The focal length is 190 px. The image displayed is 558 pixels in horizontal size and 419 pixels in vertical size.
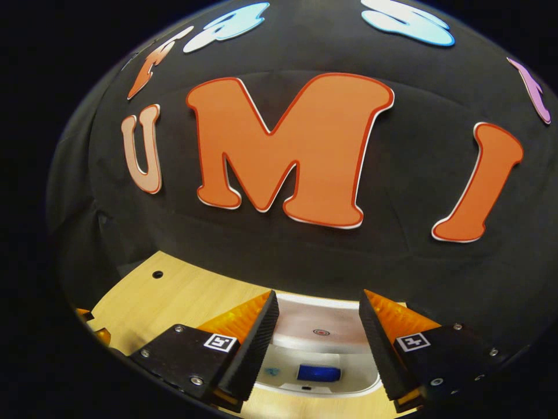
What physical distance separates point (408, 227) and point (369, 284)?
0.210 m

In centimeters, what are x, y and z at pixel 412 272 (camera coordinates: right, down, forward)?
(30.2, 16.7, 32.6)

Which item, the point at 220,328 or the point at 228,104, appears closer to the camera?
the point at 220,328

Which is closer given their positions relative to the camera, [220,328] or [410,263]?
[220,328]

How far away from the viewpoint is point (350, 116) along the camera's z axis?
20.9cm

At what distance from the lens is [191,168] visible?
1.143 feet

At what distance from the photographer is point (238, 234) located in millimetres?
412

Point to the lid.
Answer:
(321, 322)

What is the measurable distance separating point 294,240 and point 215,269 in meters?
0.359

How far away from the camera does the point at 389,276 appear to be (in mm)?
354

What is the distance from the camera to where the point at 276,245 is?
394 mm

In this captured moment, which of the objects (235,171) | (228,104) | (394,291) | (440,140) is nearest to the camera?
(440,140)

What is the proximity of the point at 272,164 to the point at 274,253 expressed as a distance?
23.0 centimetres

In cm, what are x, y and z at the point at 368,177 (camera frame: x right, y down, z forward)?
(13.3, -5.6, 25.2)

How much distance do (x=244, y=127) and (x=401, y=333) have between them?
32.3 cm

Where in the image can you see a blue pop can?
(318,372)

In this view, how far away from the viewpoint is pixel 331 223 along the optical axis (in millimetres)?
313

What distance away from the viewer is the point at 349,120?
0.213 m

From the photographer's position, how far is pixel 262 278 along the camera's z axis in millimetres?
497
